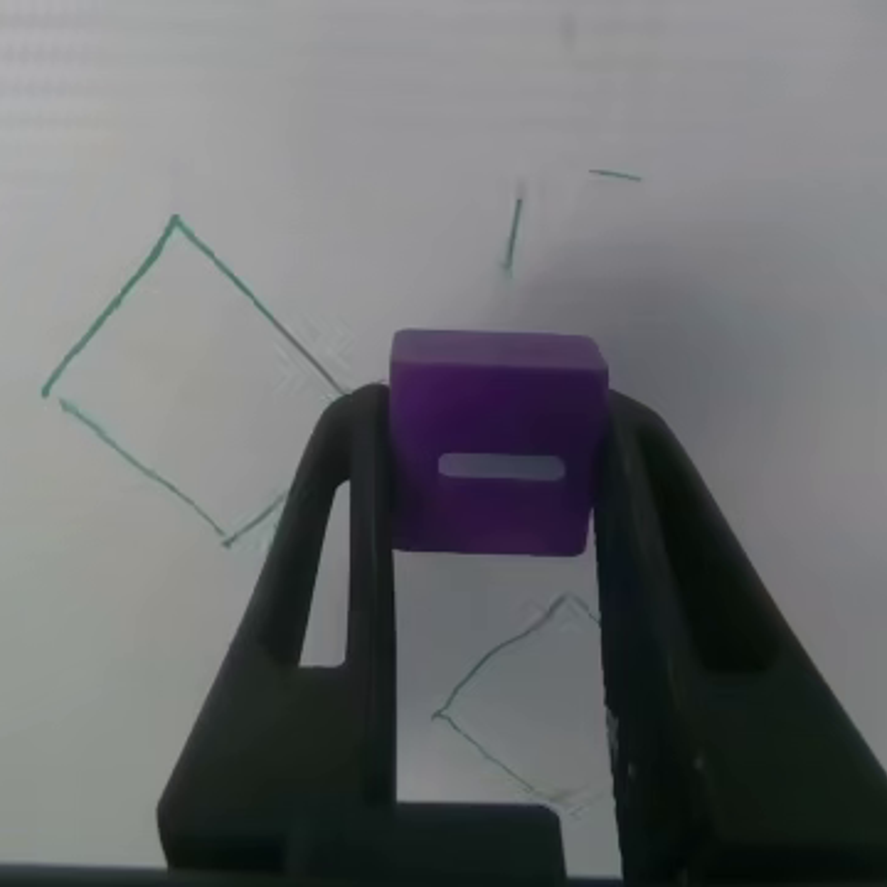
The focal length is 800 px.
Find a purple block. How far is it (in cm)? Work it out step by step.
Pixel: (494, 392)
Opposite edges: (494, 553), (500, 334)
Span in the image = sqrt((500 - 494)^2 + (553 - 334)^2) = 219 px
Real span ≈ 3.2 cm
Distance from the camera = focal length * real span / span in the image = 800 * 3.2 / 219 = 11.7 cm
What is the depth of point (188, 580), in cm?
17.6
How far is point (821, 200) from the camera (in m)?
0.138
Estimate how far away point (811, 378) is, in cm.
15.3
